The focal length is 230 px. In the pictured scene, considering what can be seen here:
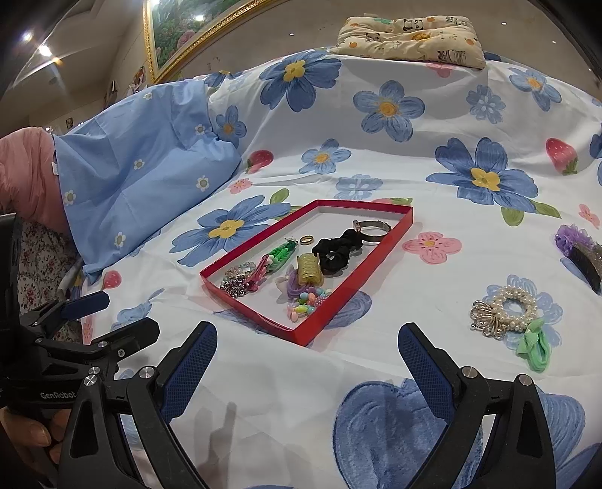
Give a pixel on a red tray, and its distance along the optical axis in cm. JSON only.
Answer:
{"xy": [353, 289], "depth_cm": 24.3}

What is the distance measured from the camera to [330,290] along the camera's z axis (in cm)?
24.8

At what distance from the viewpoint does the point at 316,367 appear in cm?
15.3

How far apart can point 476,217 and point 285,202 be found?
1.305 ft

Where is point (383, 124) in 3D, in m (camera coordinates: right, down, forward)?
(0.195, -0.335, 0.489)

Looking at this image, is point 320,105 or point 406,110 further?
point 320,105

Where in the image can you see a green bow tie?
(534,345)

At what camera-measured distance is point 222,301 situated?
291 millimetres

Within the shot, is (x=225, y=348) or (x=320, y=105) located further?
(x=320, y=105)

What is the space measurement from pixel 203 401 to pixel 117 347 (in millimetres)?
81

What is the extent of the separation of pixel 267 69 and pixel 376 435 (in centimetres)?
86.8

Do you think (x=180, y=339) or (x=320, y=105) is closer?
(x=180, y=339)

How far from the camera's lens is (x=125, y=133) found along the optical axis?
546 millimetres

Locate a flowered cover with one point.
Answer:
(41,259)

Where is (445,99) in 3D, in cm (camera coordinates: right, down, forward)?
(34.7, -39.5, 39.5)

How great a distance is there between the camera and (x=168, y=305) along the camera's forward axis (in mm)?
234

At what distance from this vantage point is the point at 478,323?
167 mm

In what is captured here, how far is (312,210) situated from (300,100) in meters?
0.361

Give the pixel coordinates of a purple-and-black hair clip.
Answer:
(581, 254)

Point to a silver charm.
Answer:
(505, 310)

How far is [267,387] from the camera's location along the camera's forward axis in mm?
149

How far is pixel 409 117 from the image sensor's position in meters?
0.457
